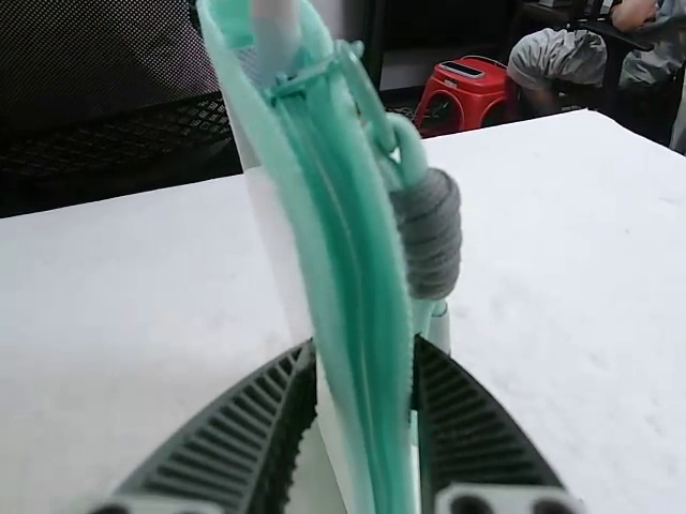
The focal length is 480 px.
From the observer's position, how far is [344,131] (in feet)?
0.351

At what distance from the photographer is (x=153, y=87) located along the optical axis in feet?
2.126

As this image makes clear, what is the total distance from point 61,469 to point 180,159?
0.526 metres

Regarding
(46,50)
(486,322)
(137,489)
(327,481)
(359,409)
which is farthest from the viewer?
(46,50)

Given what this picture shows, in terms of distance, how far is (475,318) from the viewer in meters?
0.356

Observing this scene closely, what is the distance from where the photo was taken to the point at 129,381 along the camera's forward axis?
11.89 inches

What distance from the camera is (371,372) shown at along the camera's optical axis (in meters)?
0.118

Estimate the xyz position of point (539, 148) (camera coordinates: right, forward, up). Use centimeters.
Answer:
(23.9, 58.8, 12.9)

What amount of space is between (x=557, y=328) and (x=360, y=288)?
289 millimetres

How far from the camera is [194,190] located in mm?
476

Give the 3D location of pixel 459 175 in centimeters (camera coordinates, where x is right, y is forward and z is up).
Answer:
(12.7, 52.8, 8.7)

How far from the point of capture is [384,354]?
0.384 ft

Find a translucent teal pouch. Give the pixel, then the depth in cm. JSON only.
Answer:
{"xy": [348, 311], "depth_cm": 11.3}

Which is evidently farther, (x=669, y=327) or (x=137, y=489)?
(x=669, y=327)

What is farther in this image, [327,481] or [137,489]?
[327,481]

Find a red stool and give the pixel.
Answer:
[472, 80]

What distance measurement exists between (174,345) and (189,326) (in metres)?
0.018

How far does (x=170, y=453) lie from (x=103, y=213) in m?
0.401

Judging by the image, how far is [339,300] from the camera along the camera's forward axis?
112 mm
